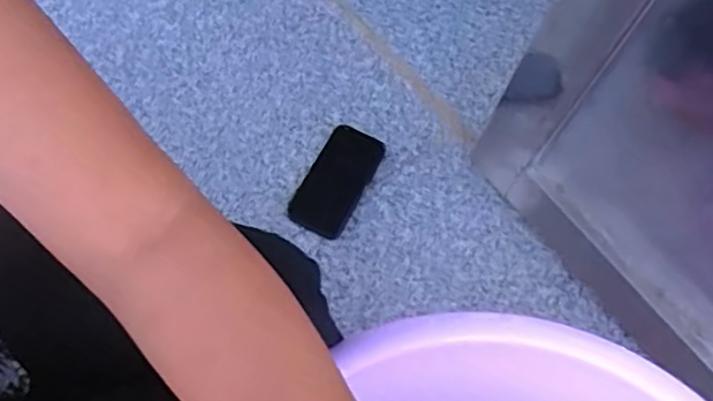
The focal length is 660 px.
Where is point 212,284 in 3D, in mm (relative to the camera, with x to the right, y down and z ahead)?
(-68, 40, 311)

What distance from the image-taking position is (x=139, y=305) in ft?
1.038

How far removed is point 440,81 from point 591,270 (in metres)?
0.331

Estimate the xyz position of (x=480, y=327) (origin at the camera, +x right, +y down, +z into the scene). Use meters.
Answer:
(0.113, 0.116, 0.606)

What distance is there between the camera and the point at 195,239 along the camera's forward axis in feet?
1.040

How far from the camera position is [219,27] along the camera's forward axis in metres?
0.949

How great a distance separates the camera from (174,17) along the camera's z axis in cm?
94.4

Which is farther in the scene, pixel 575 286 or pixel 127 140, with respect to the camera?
pixel 575 286

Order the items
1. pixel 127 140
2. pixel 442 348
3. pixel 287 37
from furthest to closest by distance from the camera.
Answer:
pixel 287 37
pixel 442 348
pixel 127 140

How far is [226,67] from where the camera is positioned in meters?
0.923

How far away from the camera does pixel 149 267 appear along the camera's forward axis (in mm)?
307

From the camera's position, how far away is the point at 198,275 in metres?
0.310

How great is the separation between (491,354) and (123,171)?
0.428 meters

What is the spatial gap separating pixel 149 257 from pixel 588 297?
0.659 m

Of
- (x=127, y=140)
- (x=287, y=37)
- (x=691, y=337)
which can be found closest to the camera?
(x=127, y=140)

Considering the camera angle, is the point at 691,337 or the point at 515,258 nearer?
the point at 691,337

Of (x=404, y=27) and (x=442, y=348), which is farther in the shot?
(x=404, y=27)

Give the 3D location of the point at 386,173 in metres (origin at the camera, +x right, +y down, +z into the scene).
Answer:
(0.040, -0.036, 0.881)

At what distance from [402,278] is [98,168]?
1.894 feet

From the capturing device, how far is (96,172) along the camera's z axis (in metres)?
0.284

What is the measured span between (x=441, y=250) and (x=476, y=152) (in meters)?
0.148

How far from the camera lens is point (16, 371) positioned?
41.1cm

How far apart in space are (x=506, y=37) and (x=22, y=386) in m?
0.802
